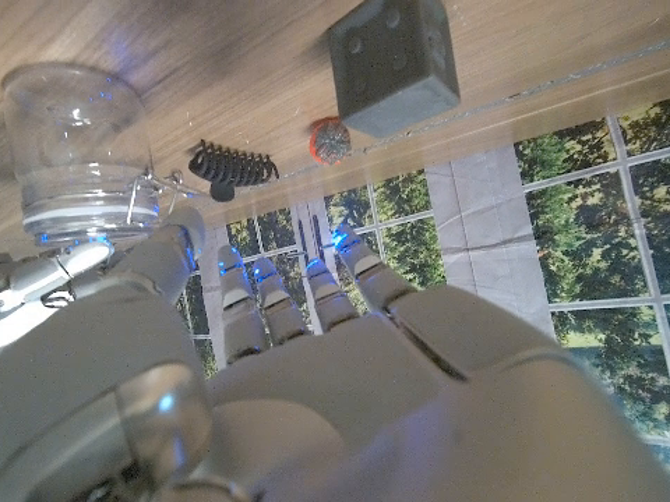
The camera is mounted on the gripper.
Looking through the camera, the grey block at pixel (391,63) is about 17.2 cm away.
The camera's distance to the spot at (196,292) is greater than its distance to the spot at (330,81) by 72.7 cm.
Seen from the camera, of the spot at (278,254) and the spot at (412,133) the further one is the spot at (278,254).
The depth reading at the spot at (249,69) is 20.5 cm.
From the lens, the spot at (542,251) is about 60.2 cm away.
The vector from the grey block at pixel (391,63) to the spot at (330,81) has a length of 9.0 cm.
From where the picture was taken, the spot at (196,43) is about 17.1 cm away.
